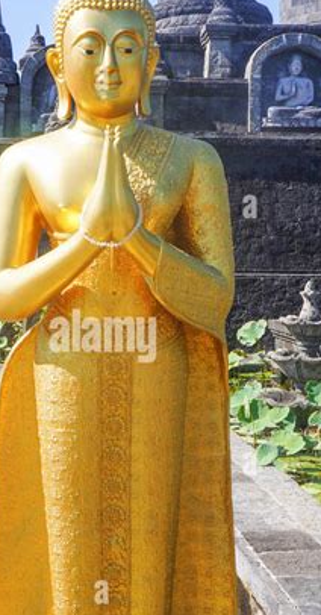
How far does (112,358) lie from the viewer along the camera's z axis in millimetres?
2383

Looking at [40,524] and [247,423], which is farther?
[247,423]

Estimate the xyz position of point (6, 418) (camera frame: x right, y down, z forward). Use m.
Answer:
(-0.43, 0.31, 2.53)

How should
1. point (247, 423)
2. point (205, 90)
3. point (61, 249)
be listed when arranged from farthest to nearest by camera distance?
1. point (205, 90)
2. point (247, 423)
3. point (61, 249)

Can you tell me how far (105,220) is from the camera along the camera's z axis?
7.35 ft

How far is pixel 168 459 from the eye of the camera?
2.43m

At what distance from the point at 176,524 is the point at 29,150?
3.59 feet

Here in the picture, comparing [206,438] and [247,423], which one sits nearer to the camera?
[206,438]

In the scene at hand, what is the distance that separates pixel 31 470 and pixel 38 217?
703 millimetres

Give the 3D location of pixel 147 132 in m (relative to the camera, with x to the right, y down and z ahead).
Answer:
(-0.04, -0.47, 2.53)

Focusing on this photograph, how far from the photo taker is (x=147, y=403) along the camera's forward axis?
2.39m

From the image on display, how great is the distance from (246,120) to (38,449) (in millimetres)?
16201

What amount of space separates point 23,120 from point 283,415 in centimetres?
1361

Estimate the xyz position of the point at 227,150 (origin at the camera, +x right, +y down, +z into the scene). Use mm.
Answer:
(1121, -2621, 15822)

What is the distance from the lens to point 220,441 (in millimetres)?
2577

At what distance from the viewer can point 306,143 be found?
1601cm

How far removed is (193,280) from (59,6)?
0.83 m

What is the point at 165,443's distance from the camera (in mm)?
2422

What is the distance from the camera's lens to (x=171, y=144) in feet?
8.21

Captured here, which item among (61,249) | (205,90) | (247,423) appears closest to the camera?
(61,249)

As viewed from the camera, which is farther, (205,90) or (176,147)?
(205,90)

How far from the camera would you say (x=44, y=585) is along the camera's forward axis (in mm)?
2540

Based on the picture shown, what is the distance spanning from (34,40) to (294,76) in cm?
685
